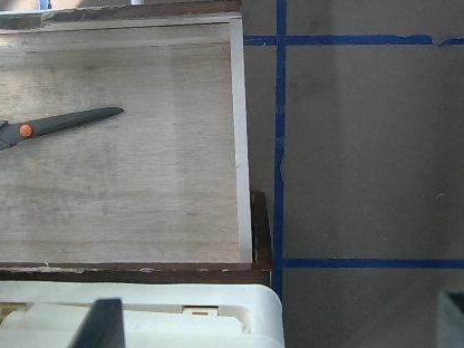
**How far forward along the tool axis does the blade at (11, 133) sit relative to the gripper's fingertips, in mm? A rough figure will do.**
262

**For alignment with the blade at (11, 133), would you move the gripper left or right?**
left

**How far above or below the gripper's pointing line is the blade at (11, 133) in the wrist camera image, in mm? A rough figure will do.**
up by 18

